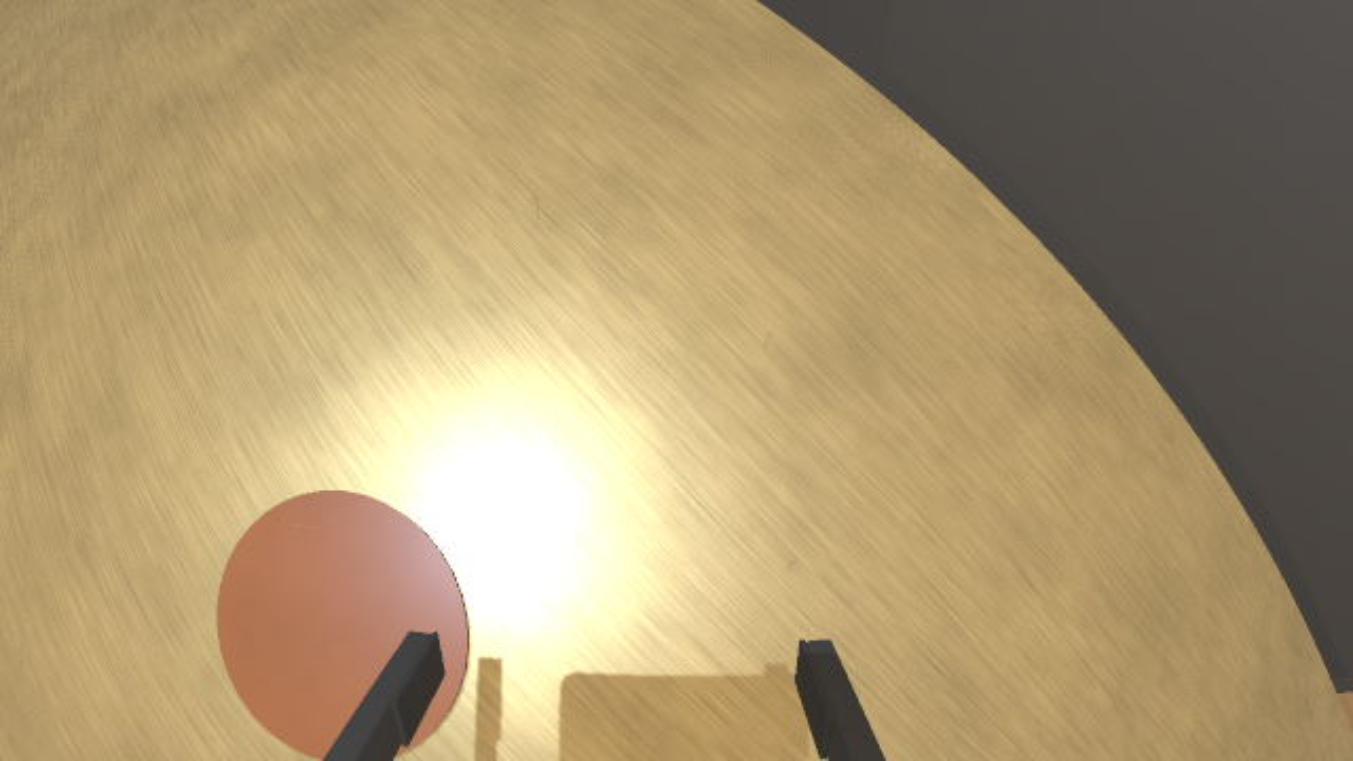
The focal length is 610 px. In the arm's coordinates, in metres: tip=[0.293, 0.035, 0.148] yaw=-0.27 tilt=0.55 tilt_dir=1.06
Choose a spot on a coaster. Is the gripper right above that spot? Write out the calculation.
Coaster: pixel (332, 614)
Going straight down, the gripper lands at: (601, 646)
Gap right in the image ≈ -0.089 m
Gap up in the image ≈ 0.004 m
Image right, in the arm's axes = (cos(yaw), sin(yaw)) = (cos(-0.27), sin(-0.27)) = (0.964, -0.267)
Image up, in the arm's axes = (-sin(yaw), cos(yaw)) = (0.267, 0.964)
Move = gap right * image right + gap up * image up = -0.089 * (0.964, -0.267) + 0.004 * (0.267, 0.964) = (-0.085, 0.028) m
New position = tip + move = (0.293, 0.035) + (-0.085, 0.028) = (0.208, 0.063) m
Distance to move = sqrt((-0.085)^2 + 0.028^2) = 0.089 m
Lined up (within 0.02 m)? 0.089 >= 0.02, so no
